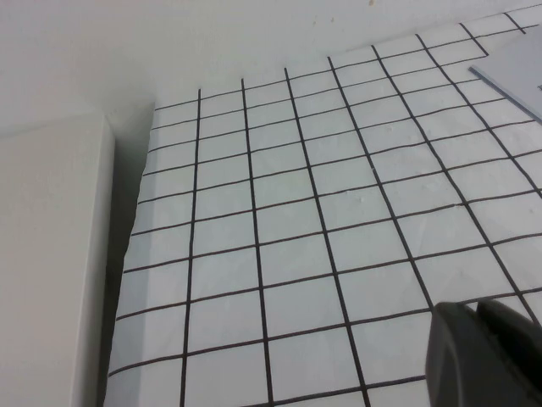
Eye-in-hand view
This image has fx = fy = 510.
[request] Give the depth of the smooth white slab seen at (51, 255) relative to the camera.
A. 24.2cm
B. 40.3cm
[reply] B
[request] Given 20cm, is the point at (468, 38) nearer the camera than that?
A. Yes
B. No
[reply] B
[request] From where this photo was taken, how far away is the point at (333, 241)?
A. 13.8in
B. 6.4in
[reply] A
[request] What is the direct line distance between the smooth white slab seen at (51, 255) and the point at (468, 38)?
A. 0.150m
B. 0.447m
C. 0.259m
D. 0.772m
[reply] B
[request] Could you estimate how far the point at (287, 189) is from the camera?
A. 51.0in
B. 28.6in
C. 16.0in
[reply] C
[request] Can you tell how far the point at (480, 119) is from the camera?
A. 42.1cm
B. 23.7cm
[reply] A
